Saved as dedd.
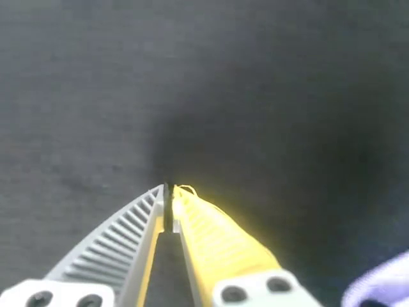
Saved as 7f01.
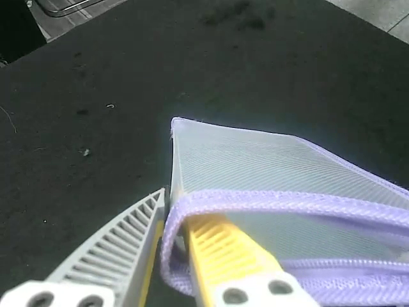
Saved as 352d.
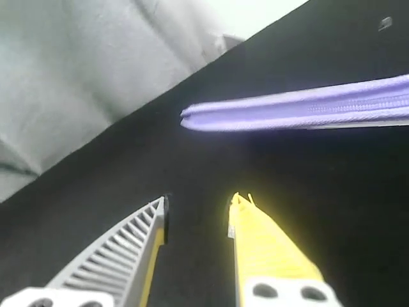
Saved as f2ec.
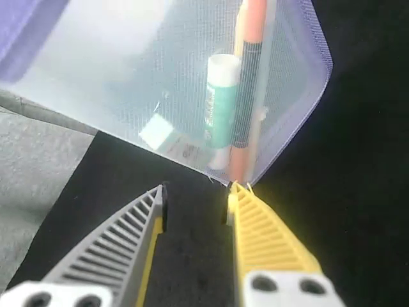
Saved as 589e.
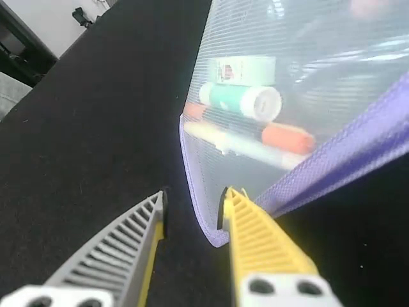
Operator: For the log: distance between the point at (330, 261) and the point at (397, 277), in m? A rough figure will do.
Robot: 0.04 m
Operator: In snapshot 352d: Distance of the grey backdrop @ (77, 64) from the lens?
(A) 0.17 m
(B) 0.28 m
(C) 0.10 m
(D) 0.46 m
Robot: D
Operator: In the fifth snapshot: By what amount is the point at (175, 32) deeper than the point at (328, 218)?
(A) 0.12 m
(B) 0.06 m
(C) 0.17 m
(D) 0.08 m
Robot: C
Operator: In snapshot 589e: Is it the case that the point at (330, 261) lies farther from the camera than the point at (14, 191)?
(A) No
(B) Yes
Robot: A
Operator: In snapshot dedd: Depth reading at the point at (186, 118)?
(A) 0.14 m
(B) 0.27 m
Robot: A
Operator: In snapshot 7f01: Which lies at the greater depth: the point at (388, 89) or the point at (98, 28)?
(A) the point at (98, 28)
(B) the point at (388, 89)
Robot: A
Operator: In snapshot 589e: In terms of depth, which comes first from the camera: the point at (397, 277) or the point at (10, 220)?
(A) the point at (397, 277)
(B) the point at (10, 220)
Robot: A
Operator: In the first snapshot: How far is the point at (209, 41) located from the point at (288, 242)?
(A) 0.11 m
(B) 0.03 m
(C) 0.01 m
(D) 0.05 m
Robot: A
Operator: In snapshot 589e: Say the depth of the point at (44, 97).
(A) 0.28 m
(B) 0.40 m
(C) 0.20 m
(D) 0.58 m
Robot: B
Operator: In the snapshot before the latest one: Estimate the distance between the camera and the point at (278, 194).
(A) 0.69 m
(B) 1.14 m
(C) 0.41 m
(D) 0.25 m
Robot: D
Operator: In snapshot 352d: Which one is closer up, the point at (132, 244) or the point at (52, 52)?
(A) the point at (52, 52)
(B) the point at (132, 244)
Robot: B
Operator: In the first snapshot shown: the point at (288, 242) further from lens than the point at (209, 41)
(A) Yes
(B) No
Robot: A
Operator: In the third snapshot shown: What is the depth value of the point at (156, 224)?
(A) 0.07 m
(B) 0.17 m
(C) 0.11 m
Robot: C
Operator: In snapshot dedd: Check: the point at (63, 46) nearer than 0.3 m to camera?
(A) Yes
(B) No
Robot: A
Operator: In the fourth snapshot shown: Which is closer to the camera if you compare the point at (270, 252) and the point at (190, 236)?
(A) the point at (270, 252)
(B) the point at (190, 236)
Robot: A
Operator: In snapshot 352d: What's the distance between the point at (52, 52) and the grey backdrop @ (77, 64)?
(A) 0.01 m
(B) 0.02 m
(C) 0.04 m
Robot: C
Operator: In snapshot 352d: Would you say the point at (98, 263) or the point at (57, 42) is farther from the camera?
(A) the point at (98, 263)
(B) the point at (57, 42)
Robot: B
